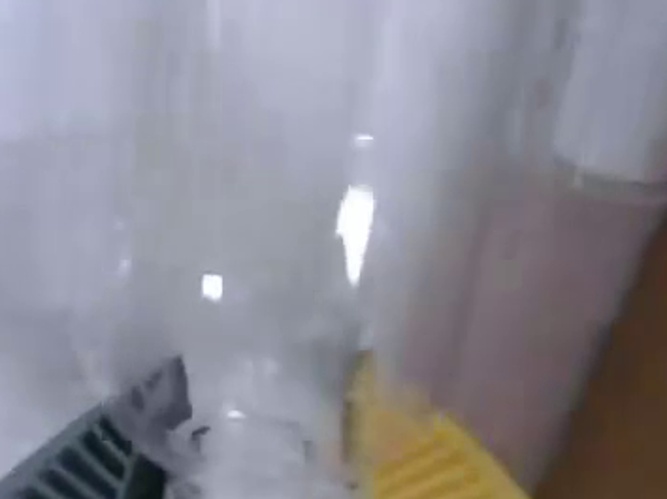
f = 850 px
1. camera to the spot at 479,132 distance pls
approx. 4.6 inches
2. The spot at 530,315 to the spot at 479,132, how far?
approx. 1.2 inches
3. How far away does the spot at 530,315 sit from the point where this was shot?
approx. 5.1 inches
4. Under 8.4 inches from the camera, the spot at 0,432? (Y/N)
Y
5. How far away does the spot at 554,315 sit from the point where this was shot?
approx. 5.1 inches
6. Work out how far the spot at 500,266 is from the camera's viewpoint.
approx. 5.0 inches
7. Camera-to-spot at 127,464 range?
approx. 4.9 inches
